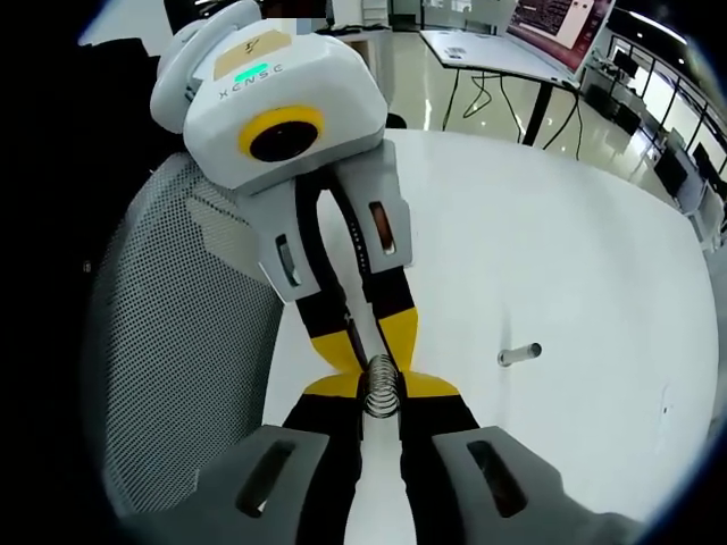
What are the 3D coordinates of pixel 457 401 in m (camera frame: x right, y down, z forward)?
(0.031, 0.049, 0.075)

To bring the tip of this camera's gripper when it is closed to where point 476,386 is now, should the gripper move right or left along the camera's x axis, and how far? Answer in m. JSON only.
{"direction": "right", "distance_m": 0.090}

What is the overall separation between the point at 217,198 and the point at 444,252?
245 mm

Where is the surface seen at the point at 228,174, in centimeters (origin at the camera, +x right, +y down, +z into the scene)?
(-5.4, -3.5, 7.3)

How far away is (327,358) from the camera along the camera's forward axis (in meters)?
0.127

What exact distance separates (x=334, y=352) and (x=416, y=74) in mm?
2618

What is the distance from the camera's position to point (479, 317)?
21.6cm

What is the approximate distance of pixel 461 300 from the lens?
0.226 meters

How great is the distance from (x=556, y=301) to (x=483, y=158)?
23.9cm

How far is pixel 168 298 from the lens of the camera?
6.16 inches

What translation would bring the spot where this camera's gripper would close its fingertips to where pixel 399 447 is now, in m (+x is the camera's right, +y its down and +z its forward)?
(0.019, 0.096, 0.043)

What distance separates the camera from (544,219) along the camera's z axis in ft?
0.859

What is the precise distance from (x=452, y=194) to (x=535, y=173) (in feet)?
0.563

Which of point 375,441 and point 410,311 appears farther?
point 375,441

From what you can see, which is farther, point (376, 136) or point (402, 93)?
point (402, 93)

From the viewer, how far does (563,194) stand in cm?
28.0

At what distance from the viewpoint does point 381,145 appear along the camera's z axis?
0.103 metres

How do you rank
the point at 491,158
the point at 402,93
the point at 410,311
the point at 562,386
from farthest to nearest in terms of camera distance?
the point at 402,93
the point at 491,158
the point at 562,386
the point at 410,311

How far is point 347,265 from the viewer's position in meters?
0.256

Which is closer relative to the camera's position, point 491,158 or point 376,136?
point 376,136

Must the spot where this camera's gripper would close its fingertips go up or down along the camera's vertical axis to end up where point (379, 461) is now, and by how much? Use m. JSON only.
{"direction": "down", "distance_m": 0.109}

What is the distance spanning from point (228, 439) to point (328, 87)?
0.311 metres

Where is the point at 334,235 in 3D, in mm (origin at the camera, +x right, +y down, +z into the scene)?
(-44, -39, 276)

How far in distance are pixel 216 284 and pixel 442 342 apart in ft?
0.737

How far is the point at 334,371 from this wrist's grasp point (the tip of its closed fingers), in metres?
0.096

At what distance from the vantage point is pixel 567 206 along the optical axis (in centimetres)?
26.9

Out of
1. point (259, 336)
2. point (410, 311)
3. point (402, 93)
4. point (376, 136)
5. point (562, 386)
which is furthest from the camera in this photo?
point (402, 93)
